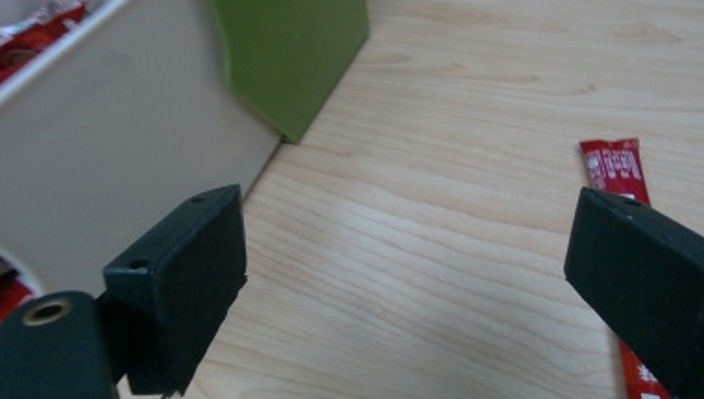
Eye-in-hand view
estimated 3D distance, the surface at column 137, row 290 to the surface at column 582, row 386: 15.4 cm.
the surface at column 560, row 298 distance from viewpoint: 16.5 cm.
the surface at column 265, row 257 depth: 19.7 cm.
